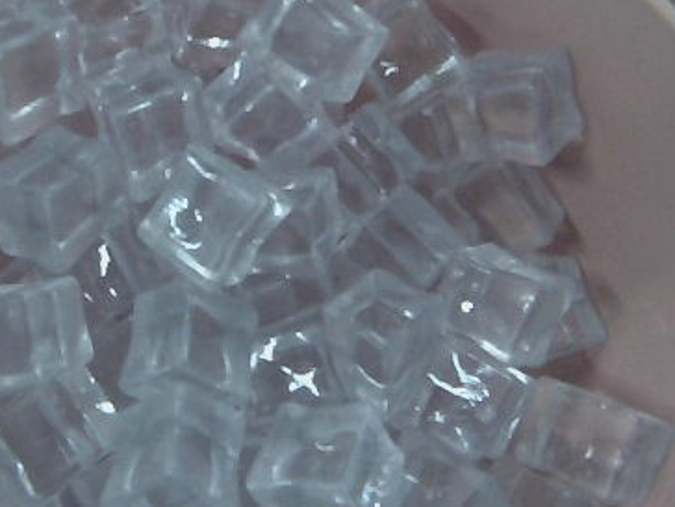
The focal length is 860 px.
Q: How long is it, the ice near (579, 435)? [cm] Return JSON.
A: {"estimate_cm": 3.3}
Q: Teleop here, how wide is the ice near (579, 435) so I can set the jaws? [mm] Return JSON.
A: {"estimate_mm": 23}
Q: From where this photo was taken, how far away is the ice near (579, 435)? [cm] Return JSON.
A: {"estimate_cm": 20.8}
